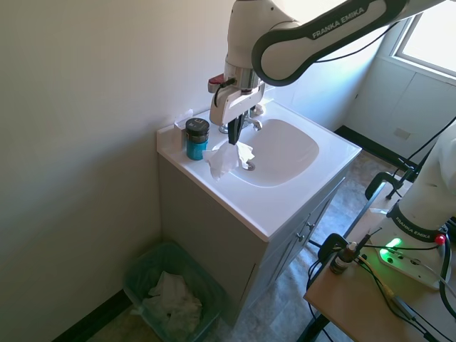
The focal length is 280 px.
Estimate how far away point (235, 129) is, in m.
0.738
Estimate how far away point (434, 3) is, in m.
0.468
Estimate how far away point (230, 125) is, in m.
0.739
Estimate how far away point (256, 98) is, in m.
0.745
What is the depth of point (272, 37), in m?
0.497
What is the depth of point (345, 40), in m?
0.475
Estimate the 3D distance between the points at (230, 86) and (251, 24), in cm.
13.2
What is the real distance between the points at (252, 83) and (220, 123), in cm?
11.6
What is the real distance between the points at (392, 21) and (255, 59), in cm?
23.3
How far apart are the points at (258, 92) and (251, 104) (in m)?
0.038
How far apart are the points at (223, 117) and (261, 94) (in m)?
0.175
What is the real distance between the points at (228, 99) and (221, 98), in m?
0.015
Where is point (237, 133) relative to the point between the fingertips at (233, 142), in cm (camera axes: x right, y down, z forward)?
1.1, -2.0, -2.6
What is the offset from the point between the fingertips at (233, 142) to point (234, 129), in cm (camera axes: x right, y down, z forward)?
0.1, -2.9, -4.5
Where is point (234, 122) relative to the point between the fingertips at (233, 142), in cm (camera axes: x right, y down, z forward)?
0.2, -4.3, -6.2
